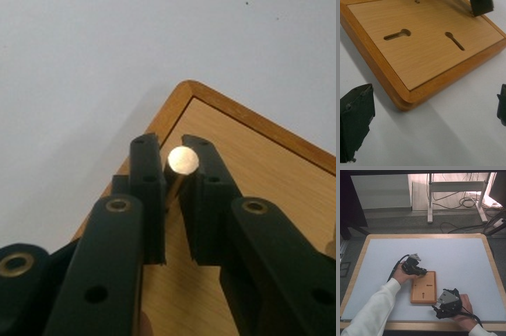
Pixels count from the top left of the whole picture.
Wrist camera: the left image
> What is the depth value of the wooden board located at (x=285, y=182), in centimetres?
11.4
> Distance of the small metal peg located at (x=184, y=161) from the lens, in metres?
0.090
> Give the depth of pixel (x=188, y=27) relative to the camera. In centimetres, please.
18.5
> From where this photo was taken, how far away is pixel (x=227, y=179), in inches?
3.2
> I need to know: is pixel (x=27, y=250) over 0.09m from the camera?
no
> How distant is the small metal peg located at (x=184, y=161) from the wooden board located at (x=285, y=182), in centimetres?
4.6
